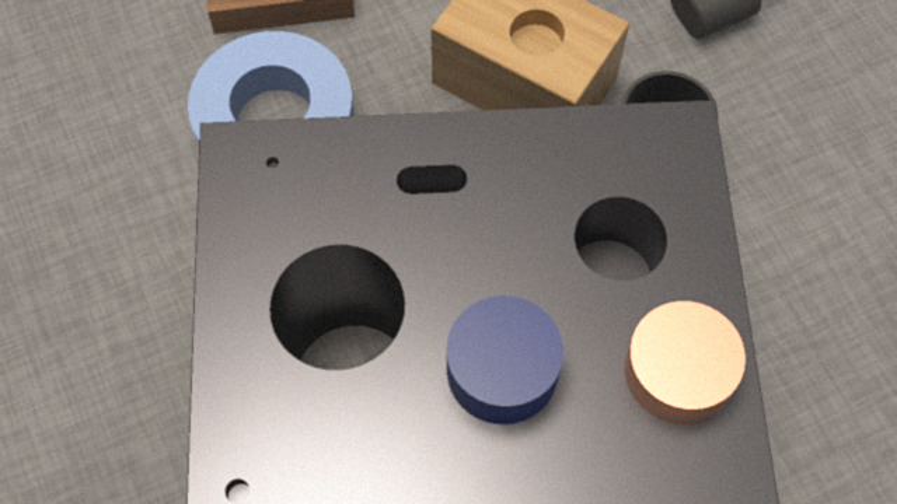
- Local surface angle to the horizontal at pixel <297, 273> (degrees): 90 degrees
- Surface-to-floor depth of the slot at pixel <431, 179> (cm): 2.1 centimeters
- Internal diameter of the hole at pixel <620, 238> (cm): 3.0 centimeters
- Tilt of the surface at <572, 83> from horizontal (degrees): 0 degrees
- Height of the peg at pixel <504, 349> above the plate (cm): 1.9 centimeters
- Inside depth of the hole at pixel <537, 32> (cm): 1.0 centimeters
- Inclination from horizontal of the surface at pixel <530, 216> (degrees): 0 degrees
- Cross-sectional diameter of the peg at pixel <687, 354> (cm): 3.4 centimeters
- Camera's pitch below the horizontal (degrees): 66 degrees
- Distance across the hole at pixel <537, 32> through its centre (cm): 2.1 centimeters
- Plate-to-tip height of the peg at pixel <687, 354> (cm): 1.6 centimeters
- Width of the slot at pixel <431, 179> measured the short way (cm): 1.1 centimeters
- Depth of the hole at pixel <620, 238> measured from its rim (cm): 3.5 centimeters
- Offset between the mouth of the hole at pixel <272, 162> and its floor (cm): 0.5 centimeters
